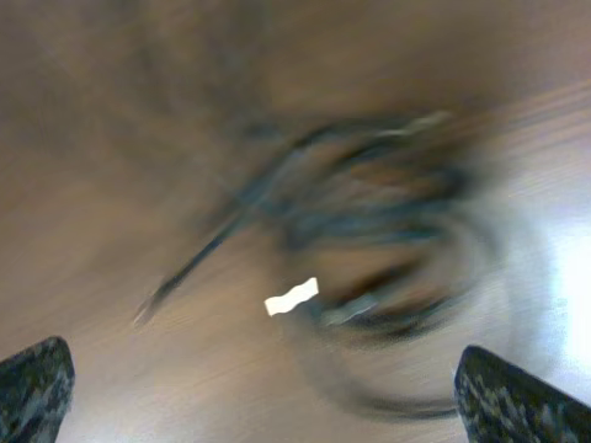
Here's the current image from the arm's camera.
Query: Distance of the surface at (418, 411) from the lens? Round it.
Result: 12 inches or so.
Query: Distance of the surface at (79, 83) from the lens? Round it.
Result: 11 inches or so.
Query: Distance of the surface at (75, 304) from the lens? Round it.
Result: 10 inches or so.
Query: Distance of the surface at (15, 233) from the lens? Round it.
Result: 10 inches or so.
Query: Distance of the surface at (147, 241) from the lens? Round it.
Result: 11 inches or so.
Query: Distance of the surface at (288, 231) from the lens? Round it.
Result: 12 inches or so.
